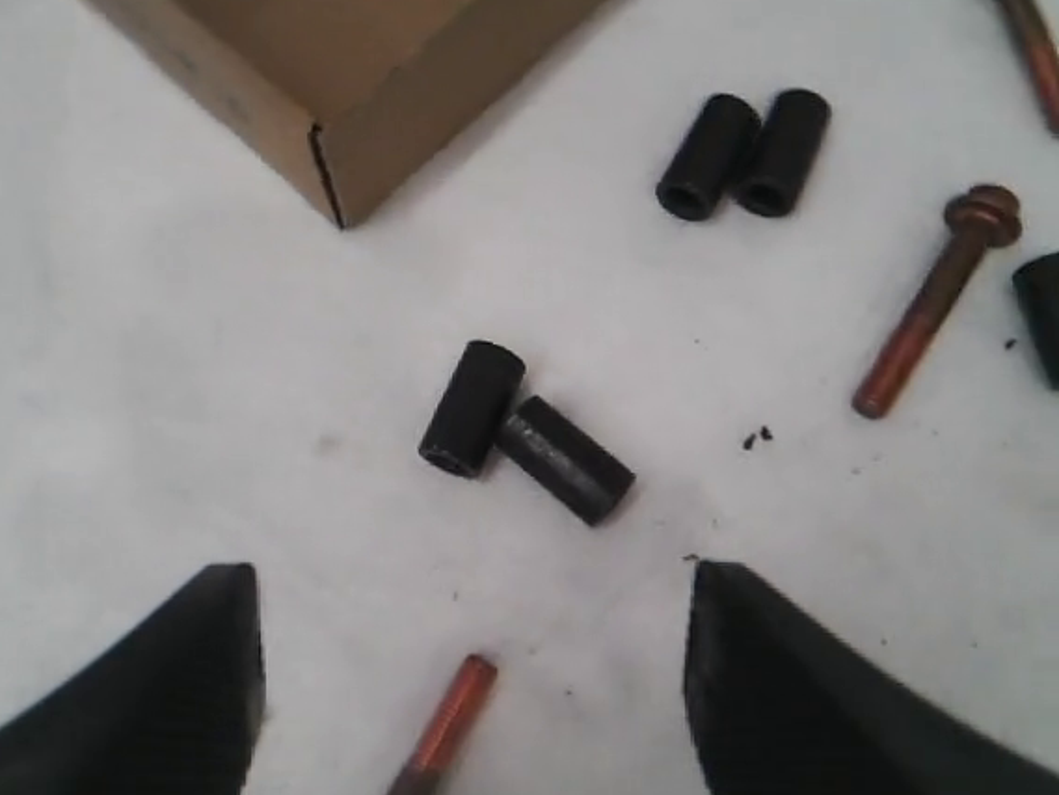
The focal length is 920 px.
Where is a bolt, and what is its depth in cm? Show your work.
Position in the image: (981, 218)
Opposite edges: (856, 392), (1006, 190)
Size in pixels = √((1006 − 856)² + (392 − 190)²) = 252 px
Actual size ≈ 6.9 cm
Depth = focal length × actual size / size in pixels = 920 × 6.9 / 252 = 25.2 cm
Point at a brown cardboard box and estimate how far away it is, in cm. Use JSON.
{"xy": [345, 73], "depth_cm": 30.2}
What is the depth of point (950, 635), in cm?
22.7
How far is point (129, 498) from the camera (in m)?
0.260
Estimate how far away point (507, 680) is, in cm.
23.3
